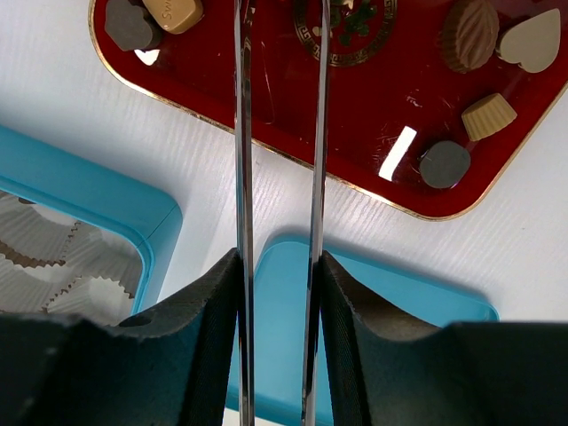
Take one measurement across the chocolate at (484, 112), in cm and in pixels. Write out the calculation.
Physical size: about 2.0 cm
Edges: (478, 100), (496, 132)
Size in pixels = sqrt((496 - 478)^2 + (132 - 100)^2) = 37 px
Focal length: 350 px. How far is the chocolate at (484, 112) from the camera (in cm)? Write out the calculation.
Distance = focal length * physical size / size in pixels = 350 * 2.0 / 37 = 18.9 cm
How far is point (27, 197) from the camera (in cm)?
17.7
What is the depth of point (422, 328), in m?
0.070
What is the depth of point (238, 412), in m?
0.319
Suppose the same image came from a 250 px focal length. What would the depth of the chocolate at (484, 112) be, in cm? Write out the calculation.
Distance = focal length * physical size / size in pixels = 250 * 2.0 / 37 = 13.5 cm
